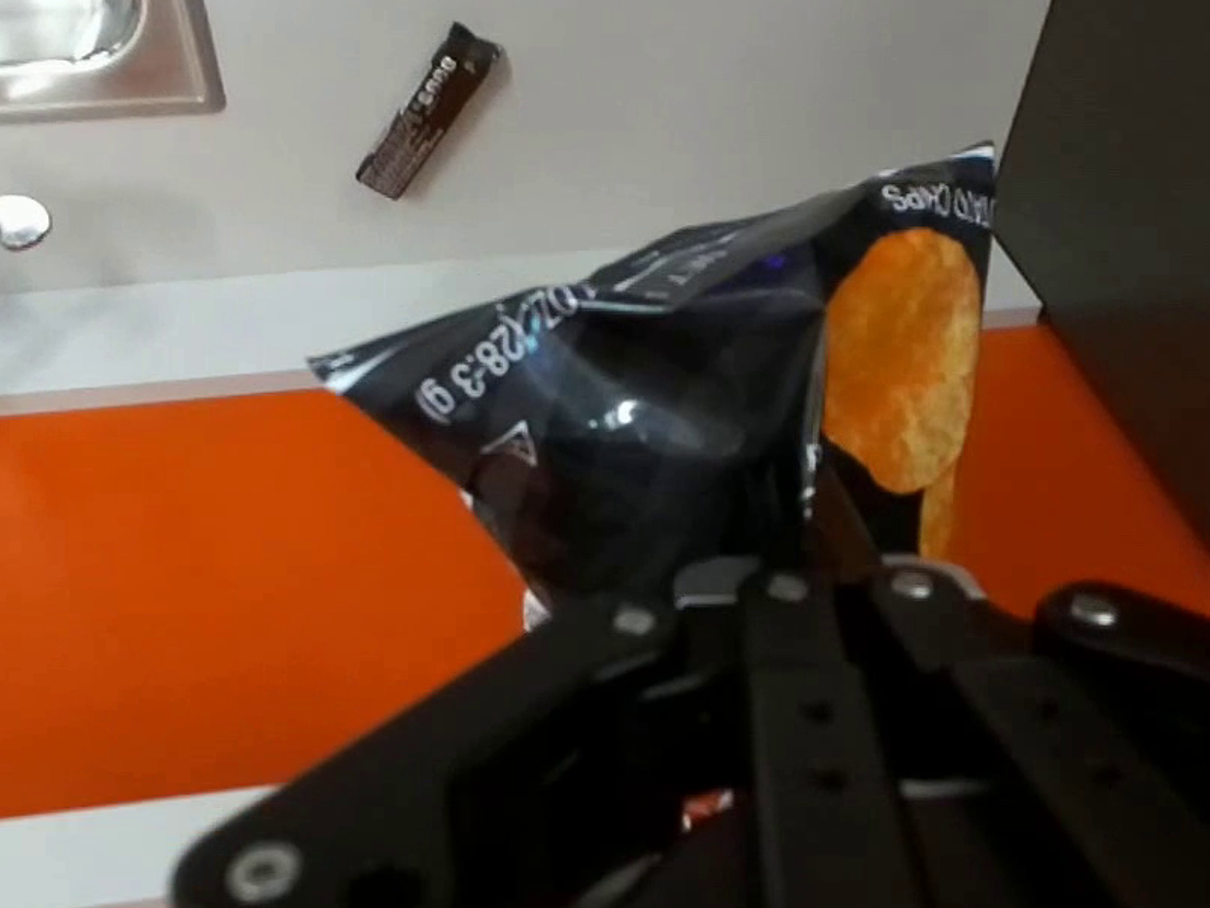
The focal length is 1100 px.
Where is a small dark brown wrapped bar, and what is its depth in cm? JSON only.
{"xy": [432, 111], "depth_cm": 69.1}
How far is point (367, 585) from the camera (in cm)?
61.7
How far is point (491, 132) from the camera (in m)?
0.71
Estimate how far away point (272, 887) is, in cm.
8.2
